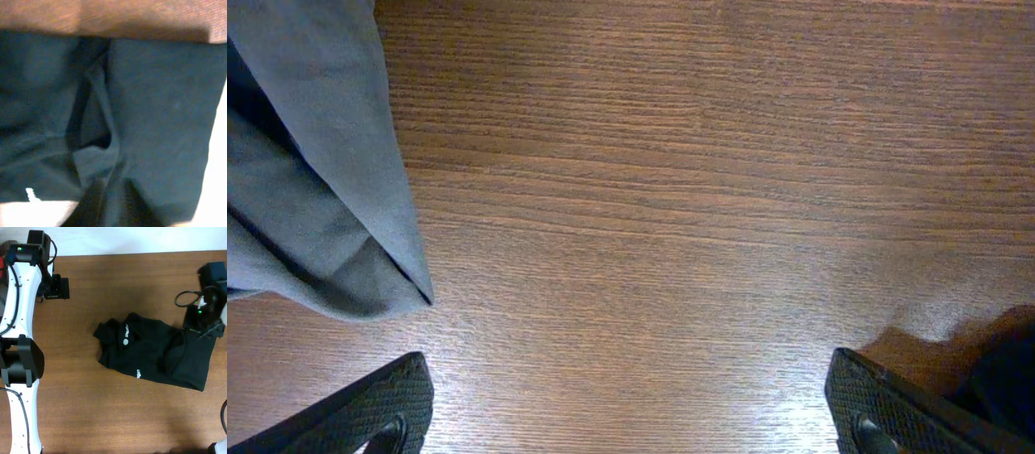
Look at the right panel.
In the wrist image, what vertical offset does the grey garment at 303,189 have from the end effector's pointing axis in millimeters? Leave out the unit. Use signs: + is up.

27

For the next grasp on the grey garment at 303,189, shift left or shift right?

left

please estimate depth for the grey garment at 303,189
Give it in millimeters. Leave out the unit.

126

